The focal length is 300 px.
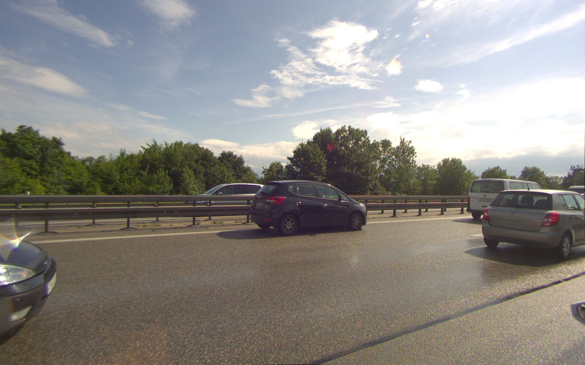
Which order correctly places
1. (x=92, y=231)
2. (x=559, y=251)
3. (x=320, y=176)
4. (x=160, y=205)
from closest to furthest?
(x=559, y=251)
(x=92, y=231)
(x=160, y=205)
(x=320, y=176)

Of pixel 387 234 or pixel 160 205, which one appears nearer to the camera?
pixel 387 234

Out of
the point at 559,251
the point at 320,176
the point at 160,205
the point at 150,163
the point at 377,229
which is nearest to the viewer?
the point at 559,251

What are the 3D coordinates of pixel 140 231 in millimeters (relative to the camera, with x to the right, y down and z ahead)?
(-4426, 1276, 8606)

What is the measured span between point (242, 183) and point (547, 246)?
1463 inches

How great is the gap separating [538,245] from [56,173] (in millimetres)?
59954

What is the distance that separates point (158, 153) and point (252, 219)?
192 feet

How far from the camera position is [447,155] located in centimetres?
6938

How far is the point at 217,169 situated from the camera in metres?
60.9

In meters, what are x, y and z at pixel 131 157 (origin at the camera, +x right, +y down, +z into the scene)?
(-29.78, -4.82, 54.67)

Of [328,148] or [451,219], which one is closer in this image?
[451,219]

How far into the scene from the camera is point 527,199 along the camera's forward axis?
6.82 meters

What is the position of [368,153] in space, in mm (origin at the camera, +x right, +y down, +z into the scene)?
(11474, -4638, 46431)

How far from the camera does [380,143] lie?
5572 cm

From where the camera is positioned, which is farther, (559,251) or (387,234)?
(387,234)

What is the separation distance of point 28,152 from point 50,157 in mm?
3281

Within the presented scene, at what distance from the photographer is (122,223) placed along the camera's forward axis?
405 inches

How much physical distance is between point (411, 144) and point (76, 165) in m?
64.8

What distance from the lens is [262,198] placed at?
27.3 ft

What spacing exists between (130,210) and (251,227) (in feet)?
12.1

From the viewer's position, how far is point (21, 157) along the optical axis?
43.6 meters

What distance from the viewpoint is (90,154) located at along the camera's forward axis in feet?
234

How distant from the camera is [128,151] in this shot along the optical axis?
6622cm
